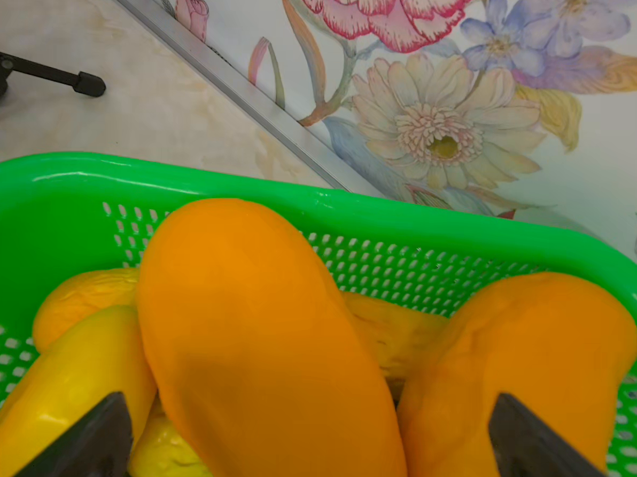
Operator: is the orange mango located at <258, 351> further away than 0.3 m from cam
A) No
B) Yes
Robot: A
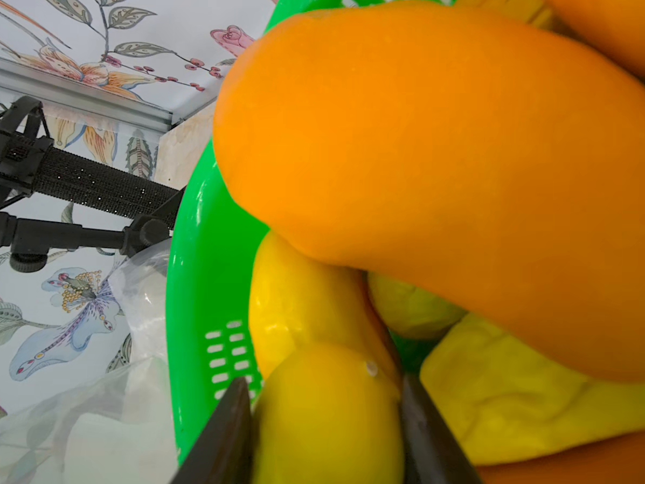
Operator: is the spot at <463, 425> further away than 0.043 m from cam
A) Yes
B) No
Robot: A
